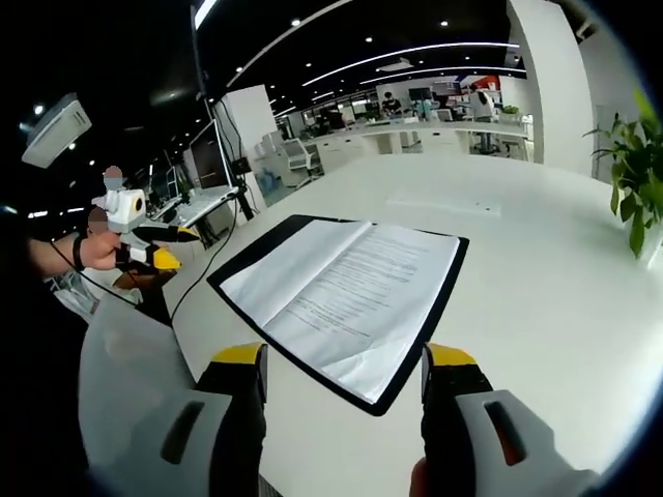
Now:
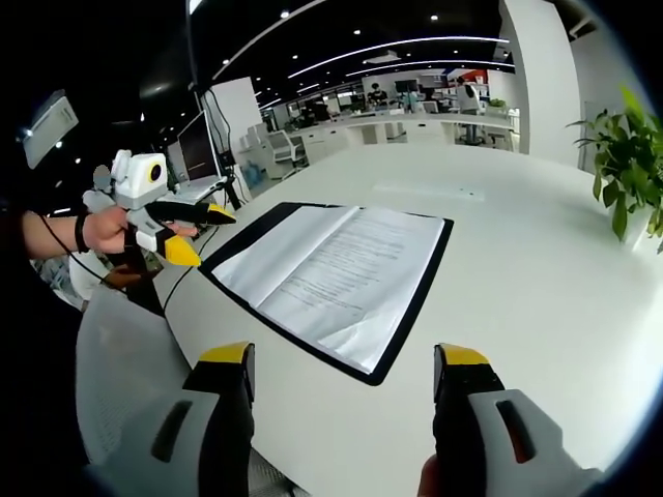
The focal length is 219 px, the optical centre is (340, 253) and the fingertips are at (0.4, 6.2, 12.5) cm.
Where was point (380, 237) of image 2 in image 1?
[392, 258]
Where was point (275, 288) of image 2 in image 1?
[281, 308]
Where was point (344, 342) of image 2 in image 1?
[348, 371]
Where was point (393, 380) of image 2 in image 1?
[396, 411]
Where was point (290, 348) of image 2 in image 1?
[296, 371]
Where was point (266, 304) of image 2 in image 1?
[272, 325]
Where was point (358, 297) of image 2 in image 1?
[367, 323]
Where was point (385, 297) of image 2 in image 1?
[394, 324]
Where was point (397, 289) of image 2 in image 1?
[407, 315]
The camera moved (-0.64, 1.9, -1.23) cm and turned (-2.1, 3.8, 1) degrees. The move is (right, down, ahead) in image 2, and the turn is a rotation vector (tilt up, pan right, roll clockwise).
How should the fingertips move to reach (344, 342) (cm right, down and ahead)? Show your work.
Same point in image 1: (348, 371)
Lens distortion: too large to triangulate
Depth by eye ≈ 21.9 cm
Right of the camera ≈ 0.5 cm
Down from the camera ≈ 9.5 cm
From the fingertips = (right, down, depth) - fingertips = (0.5, 9.5, 21.9) - (0.4, 6.2, 12.5) = (0.1, 3.3, 9.4) cm
Between the fingers? no
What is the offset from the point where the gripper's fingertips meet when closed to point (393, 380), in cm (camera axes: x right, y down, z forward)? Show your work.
Same point in image 1: (396, 411)
Lens distortion: too large to triangulate
Depth by eye ≈ 18.5 cm
Right of the camera ≈ 5.2 cm
Down from the camera ≈ 12.6 cm
From the fingertips = (right, down, depth) - fingertips = (5.2, 12.6, 18.5) - (0.4, 6.2, 12.5) = (4.8, 6.4, 6.0) cm
Between the fingers? no
